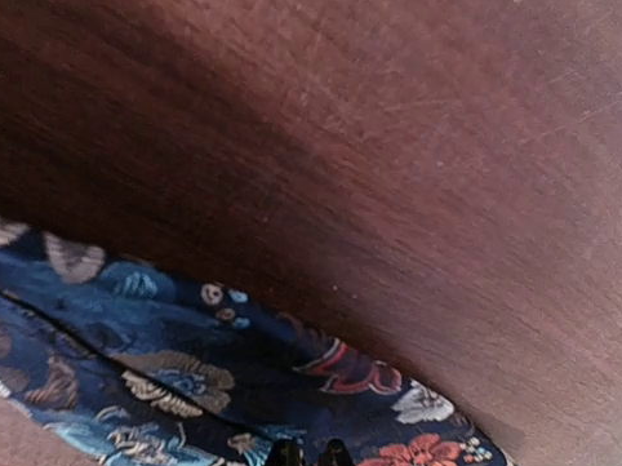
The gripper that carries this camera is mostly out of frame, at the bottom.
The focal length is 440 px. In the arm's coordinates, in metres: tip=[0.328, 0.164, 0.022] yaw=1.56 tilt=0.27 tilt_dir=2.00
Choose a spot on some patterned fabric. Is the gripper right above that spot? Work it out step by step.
Patterned fabric: at (163, 374)
Spot straight below the gripper: (301, 434)
Gap right in the picture ≈ -0.030 m
Gap up in the picture ≈ 0.023 m
Picture right, in the arm's axes = (cos(yaw), sin(yaw)) = (cos(1.56), sin(1.56)) = (0.011, 1.000)
Picture up, in the arm's axes = (-sin(yaw), cos(yaw)) = (-1.000, 0.011)
Move = gap right · picture right + gap up · picture up = -0.030 · (0.011, 1.000) + 0.023 · (-1.000, 0.011) = (-0.023, -0.030) m
Target = tip + move = (0.328, 0.164) + (-0.023, -0.030) = (0.305, 0.134) m
Length of the move = √((-0.023)² + (-0.030)²) = 0.038 m
Lined up (within 0.02 m)? 0.038 ≥ 0.02, so no
